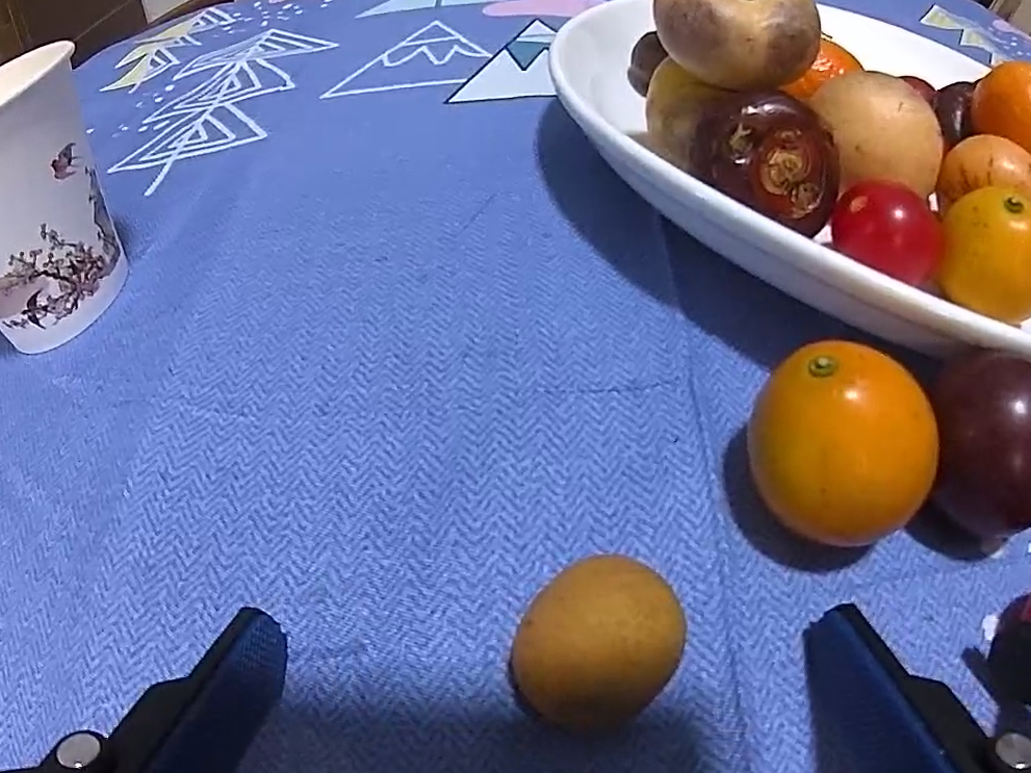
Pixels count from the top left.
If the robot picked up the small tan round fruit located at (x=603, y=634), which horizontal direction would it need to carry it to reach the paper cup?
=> left
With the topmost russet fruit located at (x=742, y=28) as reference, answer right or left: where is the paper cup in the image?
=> left
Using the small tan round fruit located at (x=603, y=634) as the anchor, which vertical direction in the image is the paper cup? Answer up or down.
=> up
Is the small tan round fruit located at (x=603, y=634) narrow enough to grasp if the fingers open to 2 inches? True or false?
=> true
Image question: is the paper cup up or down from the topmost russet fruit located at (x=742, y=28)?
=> down
